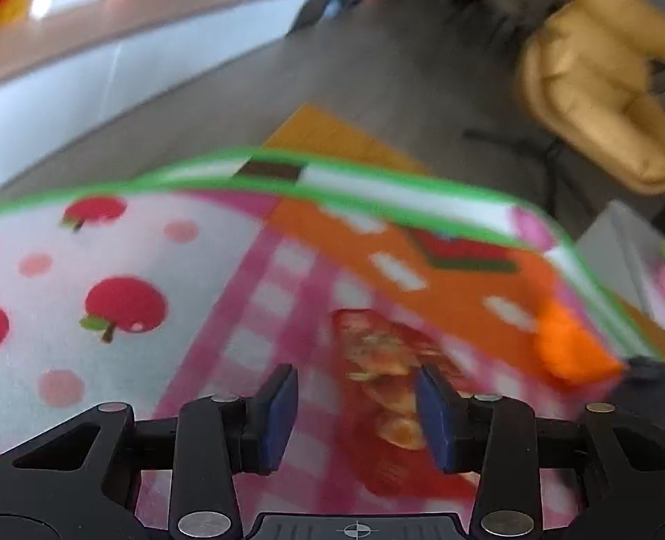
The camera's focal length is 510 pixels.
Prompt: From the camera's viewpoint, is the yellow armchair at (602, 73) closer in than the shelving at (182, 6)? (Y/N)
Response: N

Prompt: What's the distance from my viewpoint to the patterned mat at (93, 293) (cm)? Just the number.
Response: 17.6

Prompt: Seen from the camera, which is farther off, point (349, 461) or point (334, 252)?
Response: point (334, 252)

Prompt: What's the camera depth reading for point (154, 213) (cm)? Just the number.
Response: 21.9

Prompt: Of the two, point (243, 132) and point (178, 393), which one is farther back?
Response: point (243, 132)

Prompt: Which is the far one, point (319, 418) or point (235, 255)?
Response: point (235, 255)

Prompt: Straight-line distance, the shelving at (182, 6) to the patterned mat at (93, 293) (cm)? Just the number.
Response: 113.3

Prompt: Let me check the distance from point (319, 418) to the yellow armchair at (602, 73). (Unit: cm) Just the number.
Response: 220.2

